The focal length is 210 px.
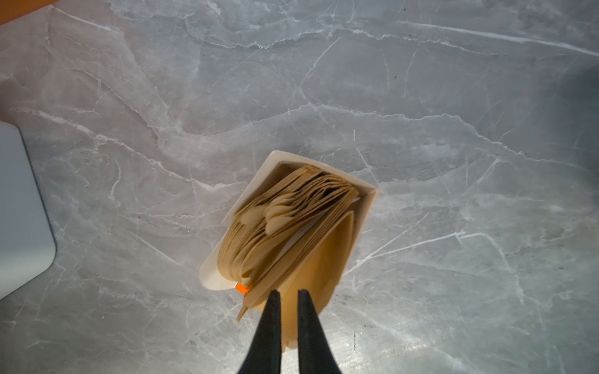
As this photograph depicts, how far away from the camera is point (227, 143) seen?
224 mm

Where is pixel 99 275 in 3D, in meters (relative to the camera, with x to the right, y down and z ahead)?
(-0.199, 0.091, 0.217)

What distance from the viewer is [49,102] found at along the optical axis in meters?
0.255

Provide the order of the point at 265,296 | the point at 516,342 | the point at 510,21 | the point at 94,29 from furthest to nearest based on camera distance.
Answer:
the point at 94,29 > the point at 510,21 > the point at 516,342 > the point at 265,296

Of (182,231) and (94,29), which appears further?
(94,29)

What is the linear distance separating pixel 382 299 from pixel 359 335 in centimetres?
3.6

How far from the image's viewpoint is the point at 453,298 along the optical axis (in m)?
0.182

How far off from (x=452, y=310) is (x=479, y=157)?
0.132 metres

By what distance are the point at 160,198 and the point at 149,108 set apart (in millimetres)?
99

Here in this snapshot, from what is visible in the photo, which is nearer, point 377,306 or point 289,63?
point 377,306

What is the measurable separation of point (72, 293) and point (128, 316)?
6.7 cm

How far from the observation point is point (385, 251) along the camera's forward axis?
0.193 meters

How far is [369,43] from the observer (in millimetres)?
225

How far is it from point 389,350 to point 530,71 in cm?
28.0

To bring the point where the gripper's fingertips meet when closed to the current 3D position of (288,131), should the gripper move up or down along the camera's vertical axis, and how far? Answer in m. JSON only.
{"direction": "up", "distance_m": 0.099}

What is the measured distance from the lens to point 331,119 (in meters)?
0.217

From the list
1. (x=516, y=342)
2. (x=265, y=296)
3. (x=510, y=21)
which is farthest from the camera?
(x=510, y=21)

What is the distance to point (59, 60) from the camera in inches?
10.35

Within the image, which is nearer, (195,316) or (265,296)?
(265,296)

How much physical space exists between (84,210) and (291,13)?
0.309 m

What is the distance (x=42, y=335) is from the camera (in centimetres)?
21.3

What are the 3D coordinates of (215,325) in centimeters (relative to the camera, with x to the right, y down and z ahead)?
(-7.2, 12.8, 19.8)

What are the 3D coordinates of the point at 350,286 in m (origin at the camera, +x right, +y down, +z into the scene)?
(0.053, 0.091, 0.192)

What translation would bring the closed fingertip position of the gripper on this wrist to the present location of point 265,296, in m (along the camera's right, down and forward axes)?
(-0.014, 0.010, 0.022)

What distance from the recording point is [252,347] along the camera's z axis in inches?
2.52

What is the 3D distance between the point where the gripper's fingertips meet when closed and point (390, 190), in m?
0.148

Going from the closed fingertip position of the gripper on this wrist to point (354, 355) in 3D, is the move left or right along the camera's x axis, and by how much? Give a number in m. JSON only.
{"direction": "right", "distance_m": 0.056}
